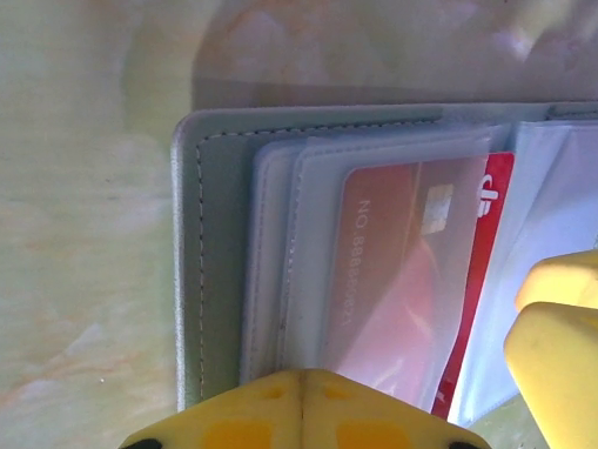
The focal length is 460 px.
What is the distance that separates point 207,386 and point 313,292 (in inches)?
1.07

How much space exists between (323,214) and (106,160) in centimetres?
3.6

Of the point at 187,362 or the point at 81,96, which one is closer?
the point at 81,96

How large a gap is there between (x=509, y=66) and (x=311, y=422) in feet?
0.307

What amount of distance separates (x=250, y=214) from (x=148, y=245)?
17mm

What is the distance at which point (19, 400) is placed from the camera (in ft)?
0.231

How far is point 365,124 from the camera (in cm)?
8.9

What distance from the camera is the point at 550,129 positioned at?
0.379 feet

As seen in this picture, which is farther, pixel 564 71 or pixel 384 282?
pixel 564 71

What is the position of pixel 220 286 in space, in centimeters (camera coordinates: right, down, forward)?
(-1.4, 1.1, 8.1)

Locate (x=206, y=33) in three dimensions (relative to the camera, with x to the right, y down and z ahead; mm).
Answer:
(-14, -28, 67)

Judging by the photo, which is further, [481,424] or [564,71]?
[481,424]

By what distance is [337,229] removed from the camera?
84 mm

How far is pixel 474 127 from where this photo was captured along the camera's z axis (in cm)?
10.0

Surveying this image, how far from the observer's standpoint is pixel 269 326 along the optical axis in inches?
3.30

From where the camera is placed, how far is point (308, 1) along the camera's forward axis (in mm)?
75

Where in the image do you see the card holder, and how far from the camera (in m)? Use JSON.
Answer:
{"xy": [188, 269], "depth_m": 0.077}

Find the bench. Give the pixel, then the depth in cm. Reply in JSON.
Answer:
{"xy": [39, 174], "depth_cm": 6.1}

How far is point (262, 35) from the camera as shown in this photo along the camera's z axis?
0.072m
